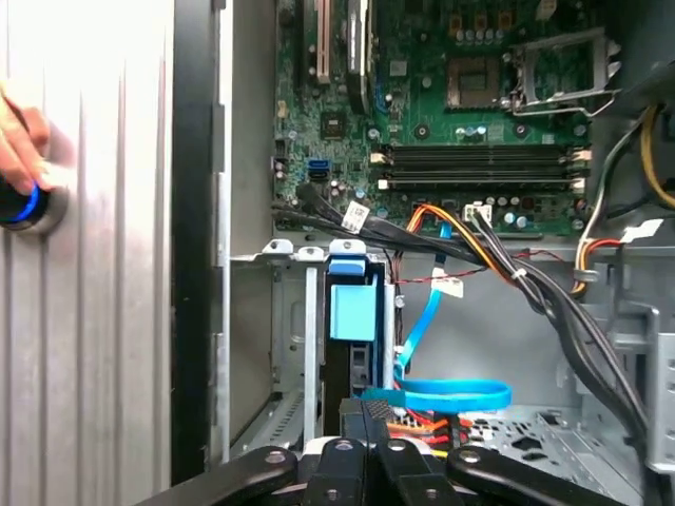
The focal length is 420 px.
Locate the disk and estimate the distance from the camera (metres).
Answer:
(353, 317), 0.200 metres

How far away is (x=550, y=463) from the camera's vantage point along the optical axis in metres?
0.266

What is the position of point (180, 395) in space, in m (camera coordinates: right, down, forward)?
(-0.072, 0.065, 0.195)

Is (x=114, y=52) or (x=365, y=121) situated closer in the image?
(x=365, y=121)

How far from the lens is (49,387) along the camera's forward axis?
0.401m

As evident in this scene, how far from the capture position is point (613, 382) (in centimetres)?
22.3

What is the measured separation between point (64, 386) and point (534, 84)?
0.491m

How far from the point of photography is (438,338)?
35.2 cm

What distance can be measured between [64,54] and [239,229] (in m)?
0.293

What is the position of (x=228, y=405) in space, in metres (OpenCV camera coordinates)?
(-0.051, 0.071, 0.200)

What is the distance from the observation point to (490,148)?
0.318 meters

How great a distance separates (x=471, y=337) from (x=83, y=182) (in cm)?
38.1

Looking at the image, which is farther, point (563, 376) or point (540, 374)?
point (540, 374)

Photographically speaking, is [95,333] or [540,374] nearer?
[540,374]

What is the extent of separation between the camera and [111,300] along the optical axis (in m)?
0.391

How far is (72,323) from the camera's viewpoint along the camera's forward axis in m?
0.397

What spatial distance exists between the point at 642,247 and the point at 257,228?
0.244m

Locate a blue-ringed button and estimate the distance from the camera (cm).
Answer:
(21, 206), 36.7 cm

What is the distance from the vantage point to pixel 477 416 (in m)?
0.340
